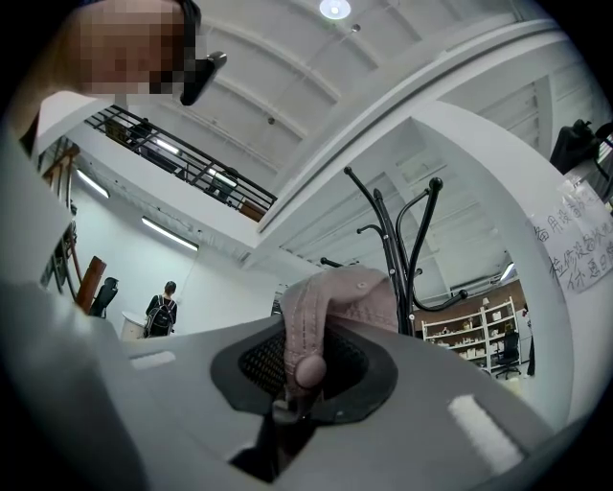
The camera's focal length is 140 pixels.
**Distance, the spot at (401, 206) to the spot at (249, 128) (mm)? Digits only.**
4334

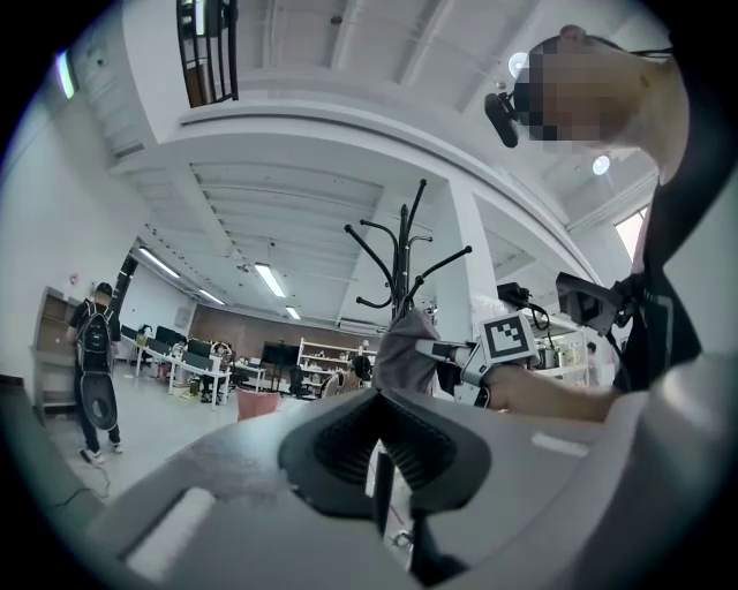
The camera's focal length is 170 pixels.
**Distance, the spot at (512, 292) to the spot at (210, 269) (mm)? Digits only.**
4590

